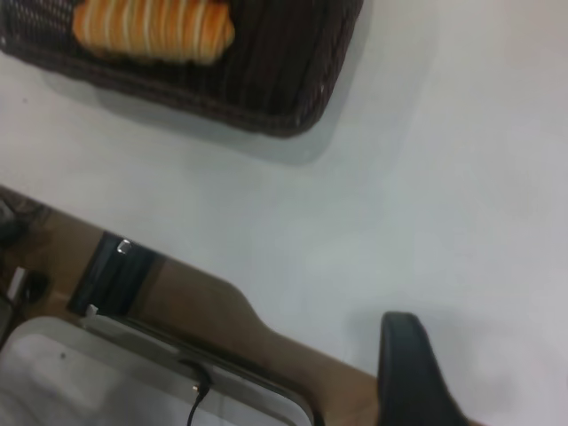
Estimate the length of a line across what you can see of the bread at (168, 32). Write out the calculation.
True span: about 14.7 cm
Edge pixels: (74, 32), (233, 32)
Apparent span = 233 - 74 = 159 px
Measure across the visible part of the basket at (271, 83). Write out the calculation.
True span: about 24.3 cm
Edge pixels: (43, 68), (340, 68)
Apparent span = 340 - 43 = 297 px
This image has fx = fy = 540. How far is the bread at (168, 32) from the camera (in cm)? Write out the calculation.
Distance = focal length * true span / apparent span = 540 * 14.7 / 159 = 49.9 cm
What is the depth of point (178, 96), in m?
0.428
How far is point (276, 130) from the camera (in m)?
0.418
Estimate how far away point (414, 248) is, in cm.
48.9
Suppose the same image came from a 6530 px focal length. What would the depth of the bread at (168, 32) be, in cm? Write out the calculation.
Distance = focal length * true span / apparent span = 6530 * 14.7 / 159 = 603.7 cm
